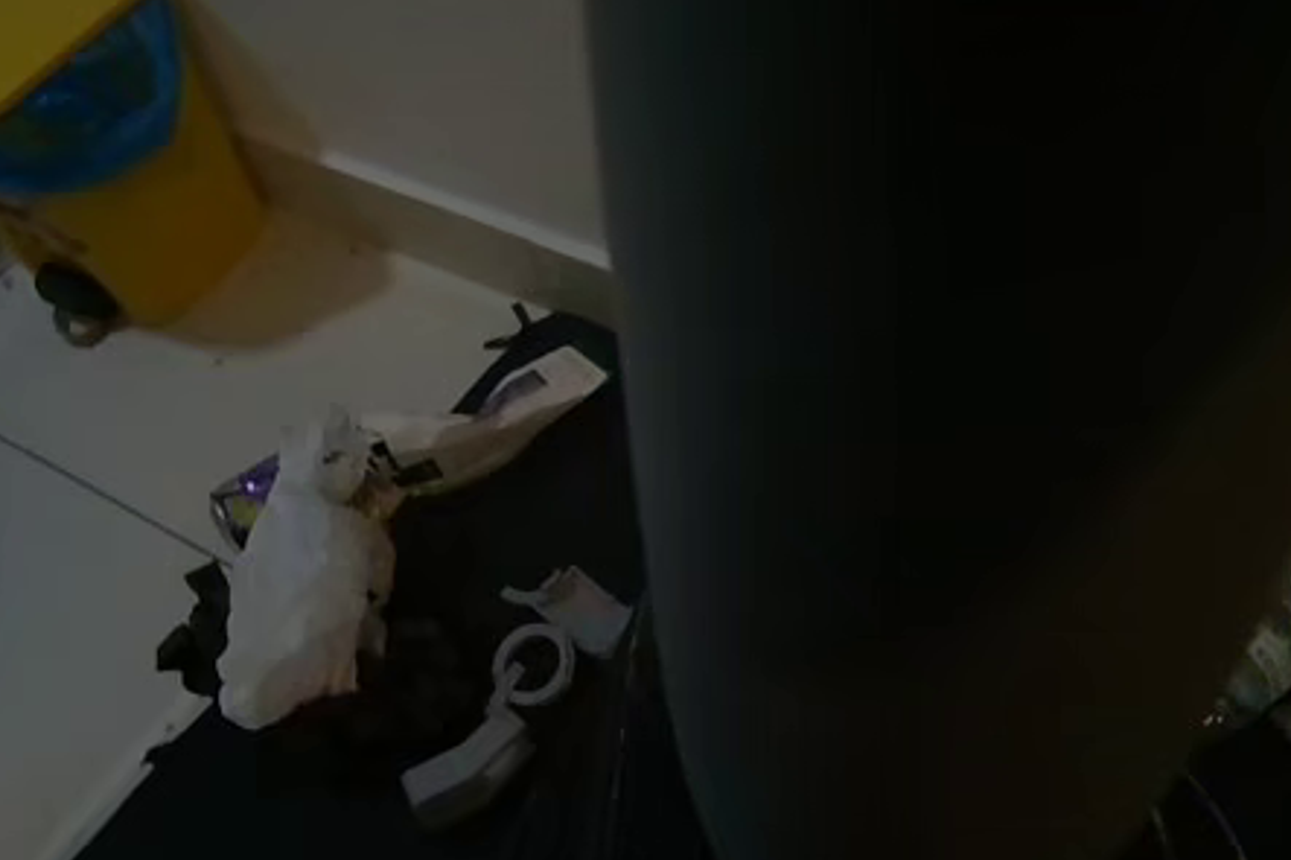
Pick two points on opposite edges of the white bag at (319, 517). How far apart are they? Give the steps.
True size ≈ 16.2 cm
Endpoints: (293, 710), (334, 412)
Apparent size = sqrt((334 - 293)^2 + (710 - 412)^2) = 301 px
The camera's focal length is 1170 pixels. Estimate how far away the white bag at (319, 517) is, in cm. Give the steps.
Distance from the camera = focal length * true size / apparent size = 1170 * 16.2 / 301 = 63.0 cm
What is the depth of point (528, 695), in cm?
62.6
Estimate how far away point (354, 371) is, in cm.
79.0
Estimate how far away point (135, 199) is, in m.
0.773
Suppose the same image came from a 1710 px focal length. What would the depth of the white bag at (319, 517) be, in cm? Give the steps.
Distance from the camera = focal length * true size / apparent size = 1710 * 16.2 / 301 = 92.0 cm
